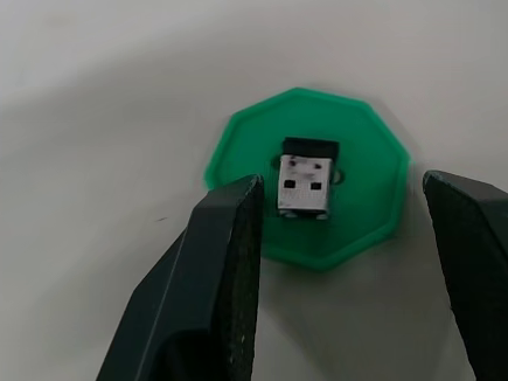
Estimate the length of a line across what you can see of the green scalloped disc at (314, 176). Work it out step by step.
Actual size ≈ 4.9 cm
Endpoints: (255, 104), (370, 246)
Size in pixels = sqrt((370 - 255)^2 + (246 - 104)^2) = 183 px
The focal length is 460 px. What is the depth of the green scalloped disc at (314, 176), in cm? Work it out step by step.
Distance = focal length * actual size / size in pixels = 460 * 4.9 / 183 = 12.3 cm
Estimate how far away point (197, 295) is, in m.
0.061
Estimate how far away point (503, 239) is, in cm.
6.7
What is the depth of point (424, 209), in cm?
11.5
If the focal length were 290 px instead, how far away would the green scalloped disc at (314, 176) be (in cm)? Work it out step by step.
Distance = focal length * actual size / size in pixels = 290 * 4.9 / 183 = 7.8 cm
